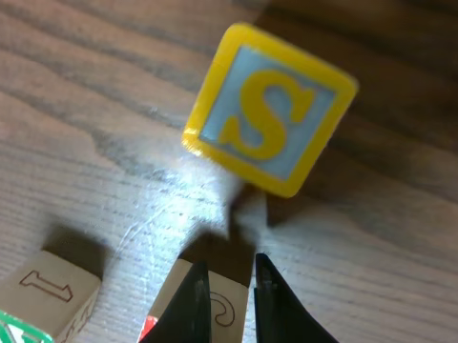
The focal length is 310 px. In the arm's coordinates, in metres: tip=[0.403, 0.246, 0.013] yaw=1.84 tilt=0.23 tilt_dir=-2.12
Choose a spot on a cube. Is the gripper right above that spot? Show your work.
Cube: pixel (33, 310)
Where the gripper would land: (231, 250)
Gap right in the picture ≈ -0.066 m
Gap up in the picture ≈ -0.016 m
Picture right, in the arm's axes = (cos(yaw), sin(yaw)) = (cos(1.84), sin(1.84)) = (-0.266, 0.964)
Picture up, in the arm's axes = (-sin(yaw), cos(yaw)) = (-0.964, -0.266)
Move = gap right × picture right + gap up × picture up = -0.066 × (-0.266, 0.964) + (-0.016) × (-0.964, -0.266) = (0.033, -0.059) m
Goal = tip + move = (0.403, 0.246) + (0.033, -0.059) = (0.436, 0.187) m
Distance to move = √(0.033² + (-0.059)²) = 0.068 m
Lined up (within 0.02 m)? 0.068 ≥ 0.02, so no
